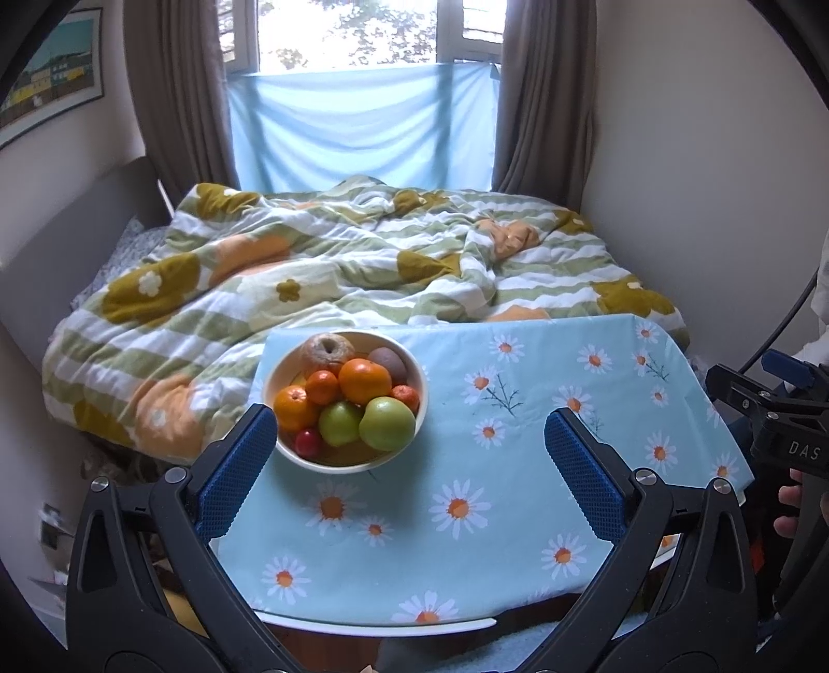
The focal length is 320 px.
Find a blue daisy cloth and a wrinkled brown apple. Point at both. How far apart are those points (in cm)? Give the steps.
Blue daisy cloth: at (467, 526), depth ≈ 27.3 cm
Wrinkled brown apple: at (324, 351), depth ≈ 36.1 cm
Gap in the image plane ≈ 23.7 cm
Depth gap = 36.1 − 27.3 = 8.8 cm
Distance = √(gap in the image plane² + depth gap²) = √(23.7² + 8.8²) = 25.3 cm
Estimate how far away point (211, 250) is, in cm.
77.1
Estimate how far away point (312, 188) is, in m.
1.479
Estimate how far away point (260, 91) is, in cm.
110.6
